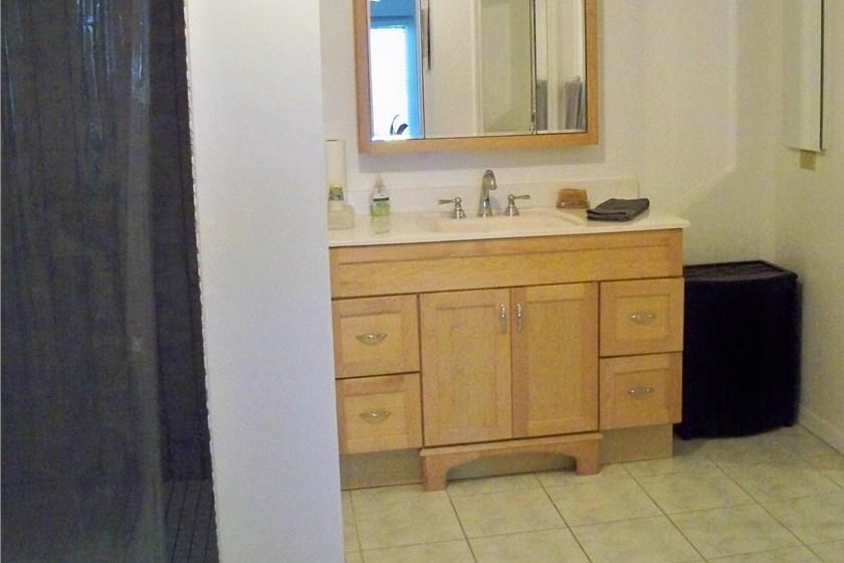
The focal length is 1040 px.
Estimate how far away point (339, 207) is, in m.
3.540
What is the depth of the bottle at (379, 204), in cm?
342.1
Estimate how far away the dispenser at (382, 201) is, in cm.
342.1
